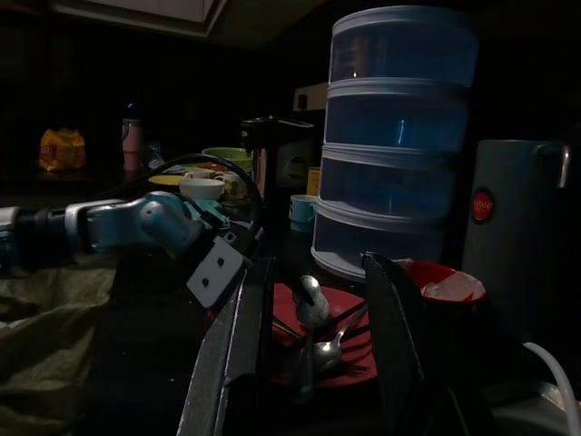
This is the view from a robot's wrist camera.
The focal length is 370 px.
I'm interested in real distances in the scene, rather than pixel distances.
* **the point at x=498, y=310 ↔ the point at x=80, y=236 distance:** 19.5 in
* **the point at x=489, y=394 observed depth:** 15.8 in
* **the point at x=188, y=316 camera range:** 18.2 in
